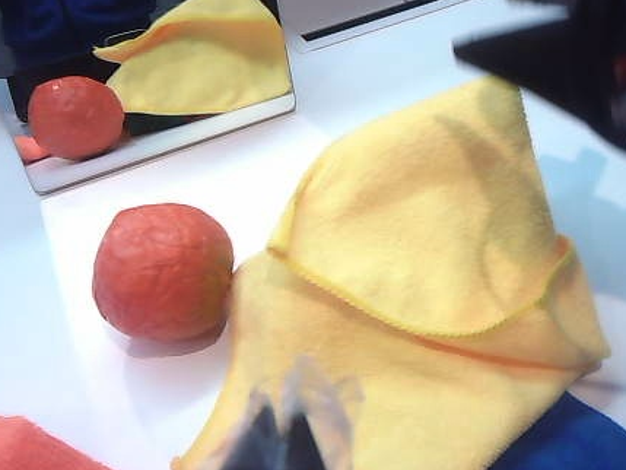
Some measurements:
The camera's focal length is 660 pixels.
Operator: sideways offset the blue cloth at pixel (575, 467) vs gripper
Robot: It comes to 0.107 meters to the right.
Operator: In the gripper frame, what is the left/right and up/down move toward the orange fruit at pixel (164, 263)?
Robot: The gripper should go 0.078 meters to the left and 0.112 meters down.
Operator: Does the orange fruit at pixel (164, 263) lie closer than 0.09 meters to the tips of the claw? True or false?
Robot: False.
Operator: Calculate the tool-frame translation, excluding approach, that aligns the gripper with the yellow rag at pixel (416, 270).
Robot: To center the yellow rag at pixel (416, 270) on the tool axis, the gripper moves 0.042 meters to the right and 0.113 meters down.
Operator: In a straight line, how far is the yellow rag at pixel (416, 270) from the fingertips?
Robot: Estimated at 0.222 meters.
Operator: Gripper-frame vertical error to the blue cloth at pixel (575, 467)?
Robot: The gripper's vertical error to the blue cloth at pixel (575, 467), expressed in its own frame, is 0.170 meters down.
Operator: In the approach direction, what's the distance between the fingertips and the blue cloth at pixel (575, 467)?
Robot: Roughly 0.124 meters ahead of the tips.
